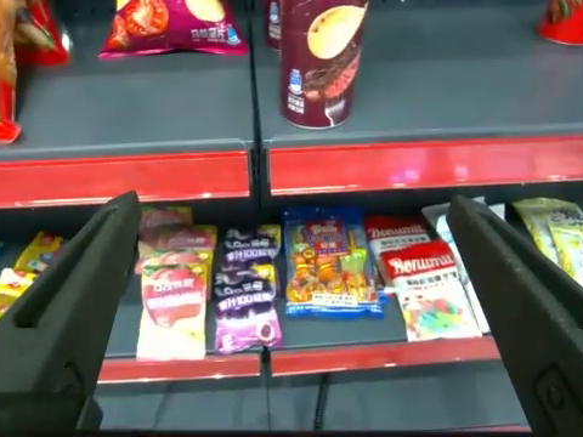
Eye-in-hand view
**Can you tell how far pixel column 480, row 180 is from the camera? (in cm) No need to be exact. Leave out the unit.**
37

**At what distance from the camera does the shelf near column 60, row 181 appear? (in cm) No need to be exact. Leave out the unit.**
33

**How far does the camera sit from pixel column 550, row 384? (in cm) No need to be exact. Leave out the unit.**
8

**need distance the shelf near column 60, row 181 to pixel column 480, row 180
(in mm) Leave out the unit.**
370

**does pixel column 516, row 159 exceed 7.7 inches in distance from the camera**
yep

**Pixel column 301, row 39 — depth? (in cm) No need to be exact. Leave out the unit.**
31

